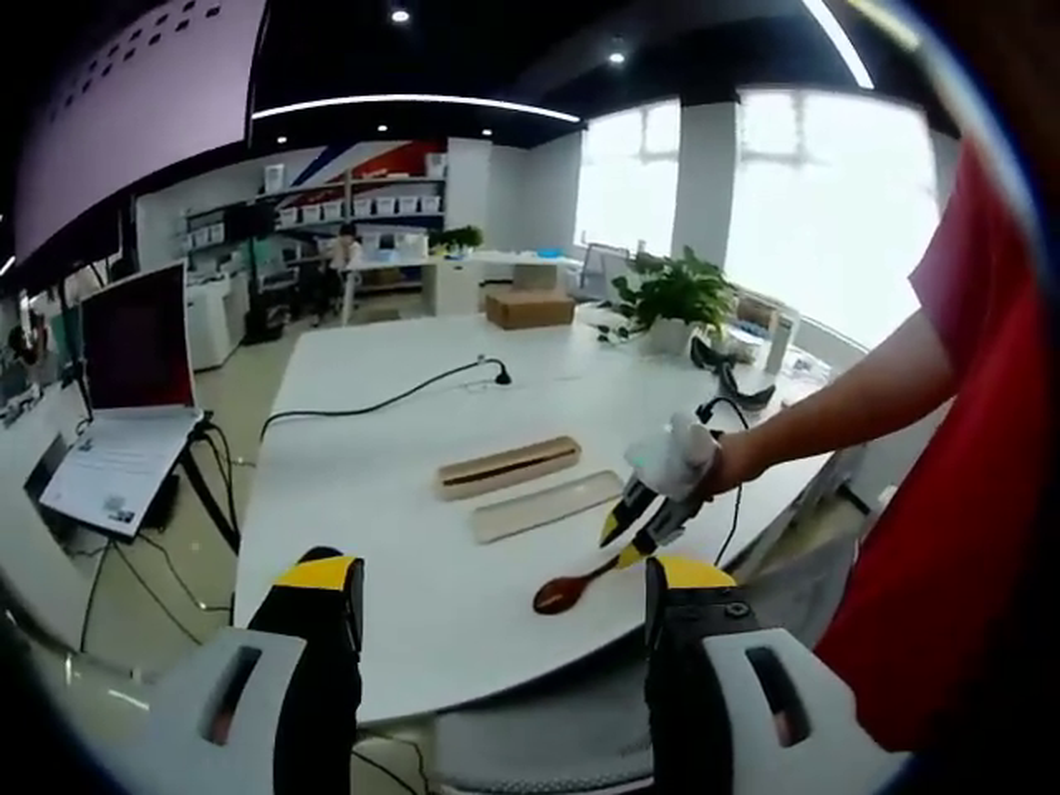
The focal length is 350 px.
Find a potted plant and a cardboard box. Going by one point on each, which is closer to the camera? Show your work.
Potted plant: pixel (683, 293), depth ~ 101.9 cm
Cardboard box: pixel (514, 310), depth ~ 115.9 cm
Depths: 101.9 < 115.9
Closer to the camera: potted plant
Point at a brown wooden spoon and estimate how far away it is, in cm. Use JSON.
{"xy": [560, 592], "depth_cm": 34.5}
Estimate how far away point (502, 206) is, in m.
5.241
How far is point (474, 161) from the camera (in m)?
4.740
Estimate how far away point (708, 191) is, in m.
2.344
